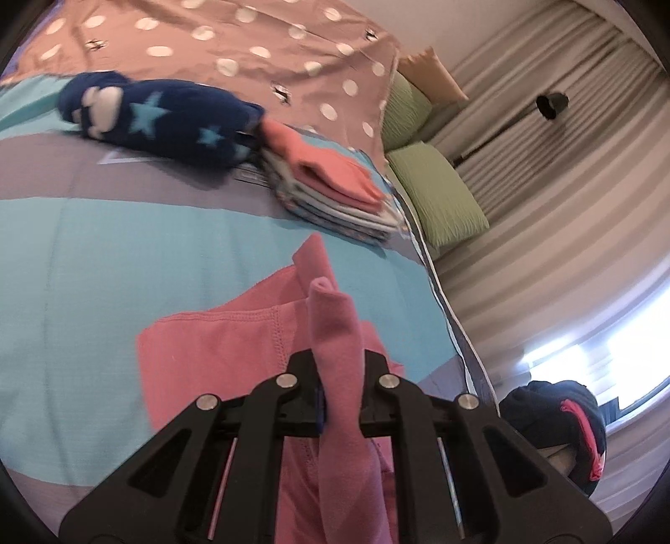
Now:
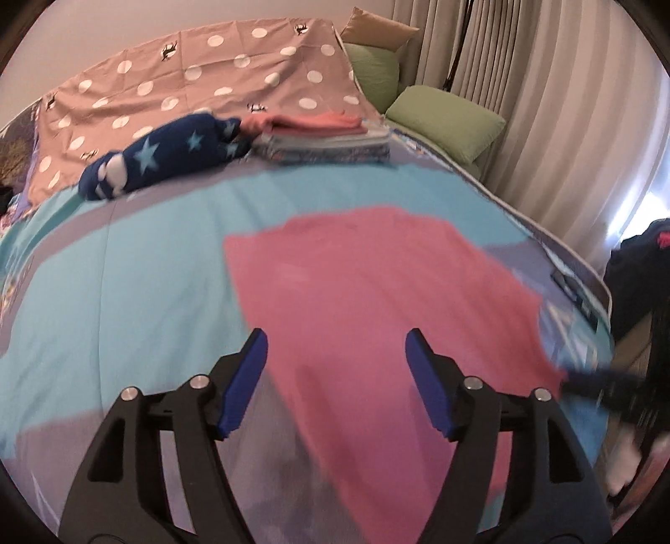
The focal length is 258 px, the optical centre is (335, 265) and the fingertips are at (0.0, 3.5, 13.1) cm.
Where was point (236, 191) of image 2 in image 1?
[232, 233]
